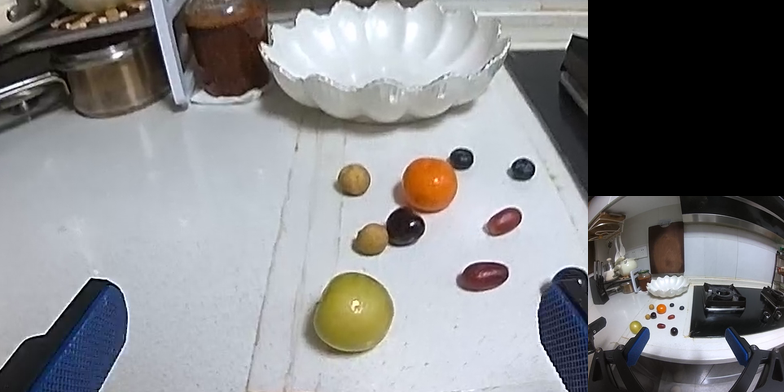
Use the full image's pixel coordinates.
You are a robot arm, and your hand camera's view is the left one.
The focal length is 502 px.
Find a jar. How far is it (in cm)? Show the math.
Location: (226, 32)
Opposite edges: (190, 41), (266, 25)
Apparent size = sqrt((266 - 190)^2 + (41 - 25)^2) = 78 px
True size: about 9.3 cm
Distance from the camera = focal length * true size / apparent size = 502 * 9.3 / 78 = 59.9 cm
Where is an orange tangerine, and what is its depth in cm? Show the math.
Location: (430, 183)
Opposite edges: (401, 178), (456, 192)
Apparent size = sqrt((456 - 401)^2 + (192 - 178)^2) = 57 px
True size: about 4.5 cm
Distance from the camera = focal length * true size / apparent size = 502 * 4.5 / 57 = 39.6 cm
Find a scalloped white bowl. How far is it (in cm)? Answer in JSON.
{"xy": [384, 61], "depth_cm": 65.5}
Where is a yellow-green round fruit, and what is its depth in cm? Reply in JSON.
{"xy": [352, 312], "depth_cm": 27.1}
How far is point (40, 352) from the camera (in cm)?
7.7
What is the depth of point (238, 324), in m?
0.316
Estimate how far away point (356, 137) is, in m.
0.511
